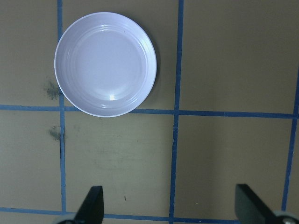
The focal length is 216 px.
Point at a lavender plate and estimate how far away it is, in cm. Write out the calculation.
Pixel: (106, 64)
Opposite edges: (105, 12), (105, 117)
Span in the image = 117 − 12 = 105 px
Actual span ≈ 19.9 cm
Depth = focal length × actual span ÷ span in the image = 216 × 19.9 ÷ 105 = 40.9 cm
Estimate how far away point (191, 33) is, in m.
0.423
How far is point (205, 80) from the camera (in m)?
0.434
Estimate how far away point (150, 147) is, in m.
0.455
